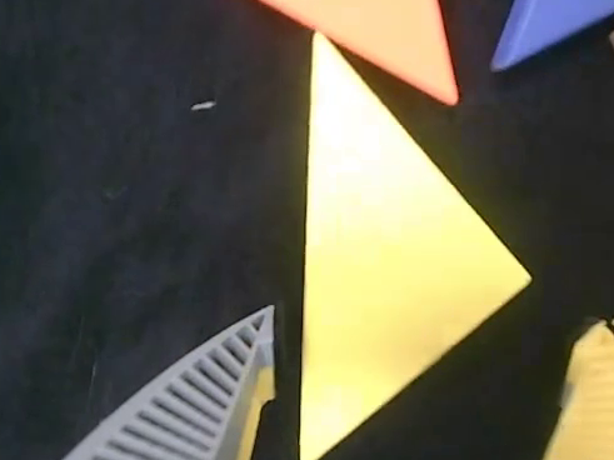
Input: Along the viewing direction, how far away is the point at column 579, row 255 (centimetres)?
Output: Roughly 12.7 cm.
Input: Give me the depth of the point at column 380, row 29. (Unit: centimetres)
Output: About 11.1 cm from the camera.
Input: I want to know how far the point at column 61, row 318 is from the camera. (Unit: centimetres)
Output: I'd say 12.8 cm.
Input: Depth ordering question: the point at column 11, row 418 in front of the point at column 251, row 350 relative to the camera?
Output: No
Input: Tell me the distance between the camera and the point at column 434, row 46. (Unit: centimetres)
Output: Its depth is about 11.2 cm.
